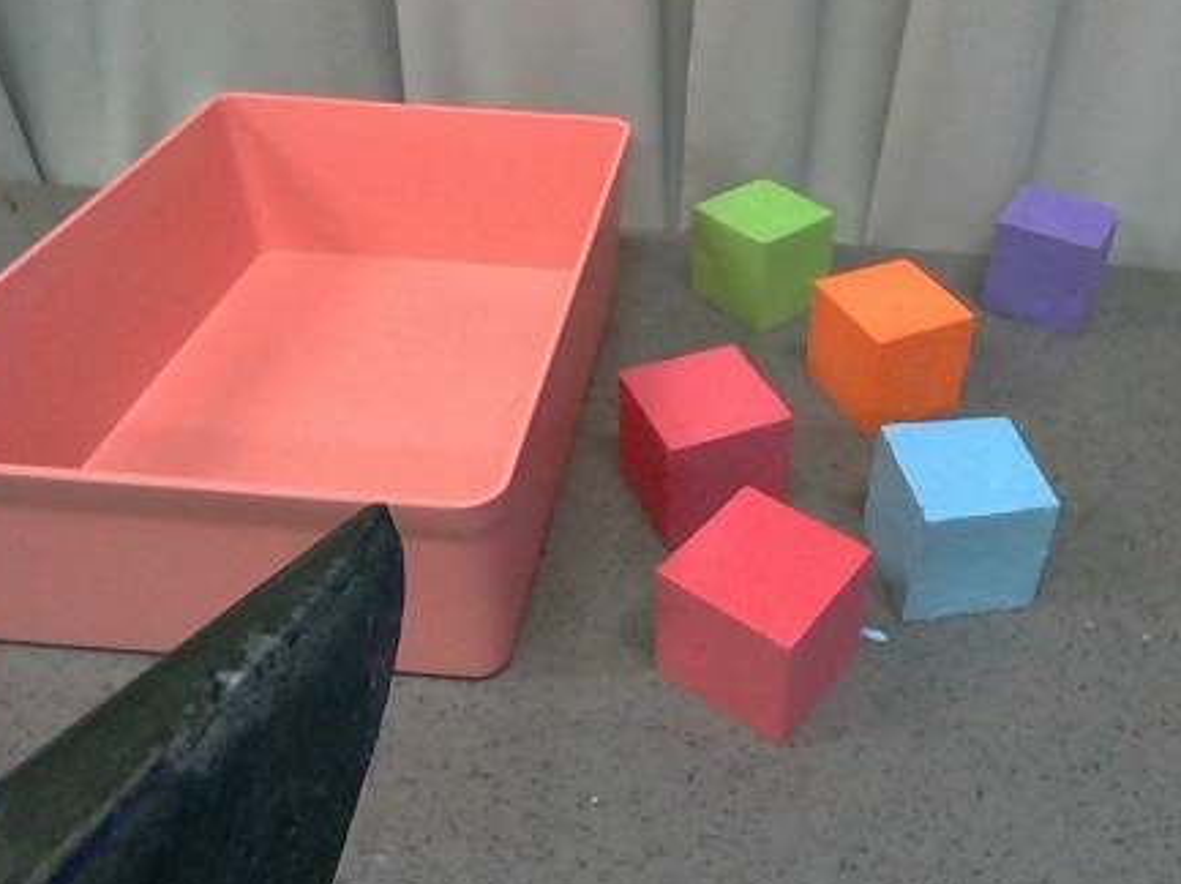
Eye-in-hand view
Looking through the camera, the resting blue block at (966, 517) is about 0.429 m away.
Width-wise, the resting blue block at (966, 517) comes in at 0.085 m.
